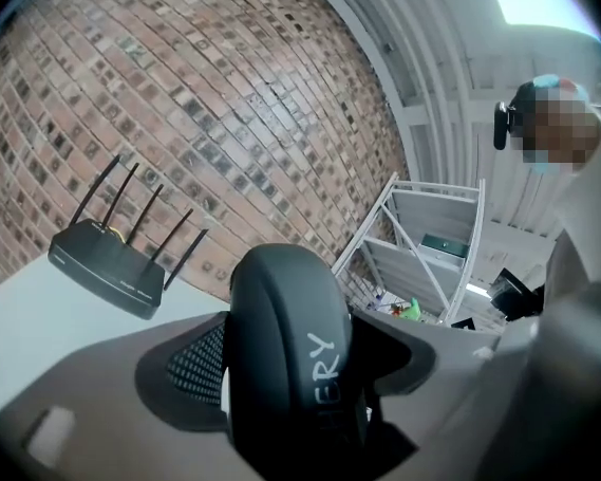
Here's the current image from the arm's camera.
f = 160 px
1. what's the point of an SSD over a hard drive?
An SSD has no moving parts, so it reads and writes data much faster than a hard drive.
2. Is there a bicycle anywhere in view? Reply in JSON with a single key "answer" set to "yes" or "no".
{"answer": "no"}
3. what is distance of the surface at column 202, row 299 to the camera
46.6 cm
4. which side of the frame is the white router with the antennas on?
Left side, but it's black, not white.
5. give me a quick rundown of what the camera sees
A dark gripper with pale lettering on it fills the lower middle, with a brick wall behind. To the left is a black router-like device with several antennas on a white surface. On the right there's a white metal rack with a few items on it, and a person whose face is blurred out.
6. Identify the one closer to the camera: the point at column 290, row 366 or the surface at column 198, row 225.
the point at column 290, row 366
